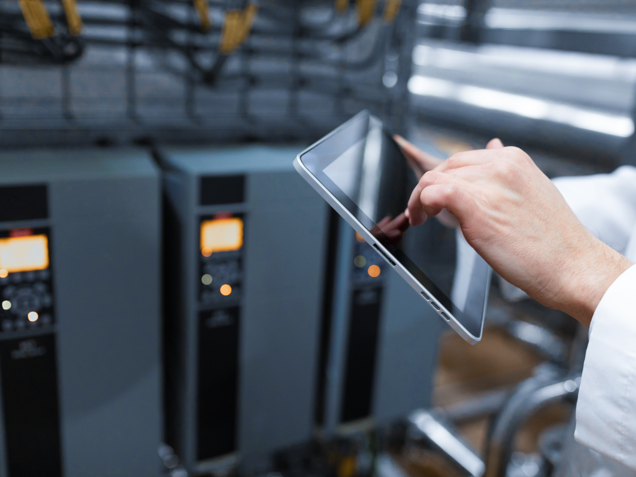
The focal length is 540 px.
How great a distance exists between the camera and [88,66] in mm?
1162

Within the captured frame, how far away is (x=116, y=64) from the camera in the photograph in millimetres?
1187

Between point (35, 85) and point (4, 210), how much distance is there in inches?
14.4

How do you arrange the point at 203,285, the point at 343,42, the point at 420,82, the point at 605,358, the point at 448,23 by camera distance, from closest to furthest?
the point at 605,358
the point at 203,285
the point at 343,42
the point at 448,23
the point at 420,82

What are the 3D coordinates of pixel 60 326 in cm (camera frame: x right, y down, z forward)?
(-46, 16, 97)

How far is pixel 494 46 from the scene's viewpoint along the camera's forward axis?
5.21 feet

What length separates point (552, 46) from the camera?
1391mm

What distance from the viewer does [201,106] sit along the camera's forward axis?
1.30 meters

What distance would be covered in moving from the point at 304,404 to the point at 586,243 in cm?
93

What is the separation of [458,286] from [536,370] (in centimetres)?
146

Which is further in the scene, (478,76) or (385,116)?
(478,76)

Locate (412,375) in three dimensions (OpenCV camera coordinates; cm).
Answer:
(25, 36, 143)

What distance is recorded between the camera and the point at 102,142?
1.18 meters

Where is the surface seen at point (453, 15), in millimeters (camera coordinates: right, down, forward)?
(441, -725, 1748)

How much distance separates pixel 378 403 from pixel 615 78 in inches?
43.9

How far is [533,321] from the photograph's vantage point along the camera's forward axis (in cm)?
218

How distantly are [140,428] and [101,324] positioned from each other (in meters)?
0.24

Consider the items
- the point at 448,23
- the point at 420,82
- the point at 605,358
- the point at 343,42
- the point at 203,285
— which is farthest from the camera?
the point at 420,82

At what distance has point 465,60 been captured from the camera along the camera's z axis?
199 centimetres

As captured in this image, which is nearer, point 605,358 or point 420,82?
point 605,358

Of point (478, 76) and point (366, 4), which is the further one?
point (478, 76)

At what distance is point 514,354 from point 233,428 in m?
1.51

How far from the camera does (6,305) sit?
3.02 ft
